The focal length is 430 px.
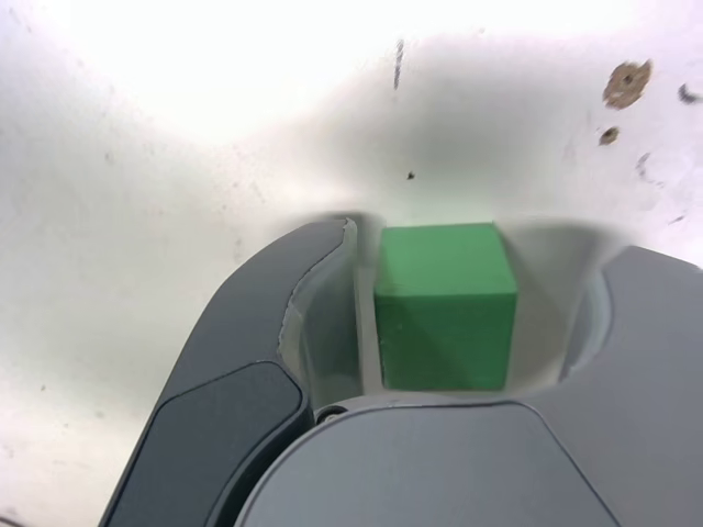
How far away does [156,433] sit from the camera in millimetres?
66

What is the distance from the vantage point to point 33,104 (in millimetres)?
142

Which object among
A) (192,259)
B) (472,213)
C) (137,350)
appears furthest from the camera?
(137,350)

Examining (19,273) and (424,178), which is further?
(19,273)

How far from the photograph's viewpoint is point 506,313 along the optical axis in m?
0.12

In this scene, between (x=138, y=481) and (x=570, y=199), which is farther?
(x=570, y=199)

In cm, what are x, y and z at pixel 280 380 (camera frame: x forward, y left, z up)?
(7.2, 1.1, -1.9)

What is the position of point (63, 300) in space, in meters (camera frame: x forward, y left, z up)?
(0.191, 0.128, -0.016)

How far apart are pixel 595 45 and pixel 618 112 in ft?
0.07

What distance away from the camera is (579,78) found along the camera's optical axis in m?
0.12

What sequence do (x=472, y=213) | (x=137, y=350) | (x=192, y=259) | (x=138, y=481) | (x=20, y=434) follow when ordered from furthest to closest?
(x=20, y=434) → (x=137, y=350) → (x=192, y=259) → (x=472, y=213) → (x=138, y=481)

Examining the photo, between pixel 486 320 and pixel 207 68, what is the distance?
0.11m

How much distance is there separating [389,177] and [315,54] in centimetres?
4.4

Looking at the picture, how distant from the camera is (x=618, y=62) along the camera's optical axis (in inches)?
4.60

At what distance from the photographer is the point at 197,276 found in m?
0.17

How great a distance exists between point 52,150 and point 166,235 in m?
0.05

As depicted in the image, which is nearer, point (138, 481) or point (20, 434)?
point (138, 481)

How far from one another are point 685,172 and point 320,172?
0.12 meters

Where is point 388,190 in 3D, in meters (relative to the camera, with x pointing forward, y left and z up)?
(0.145, -0.014, 0.025)

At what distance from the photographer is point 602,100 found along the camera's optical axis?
0.403 ft

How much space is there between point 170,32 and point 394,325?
0.11 meters

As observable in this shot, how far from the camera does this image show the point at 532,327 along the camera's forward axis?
0.17 m

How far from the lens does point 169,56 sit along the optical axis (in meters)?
0.13
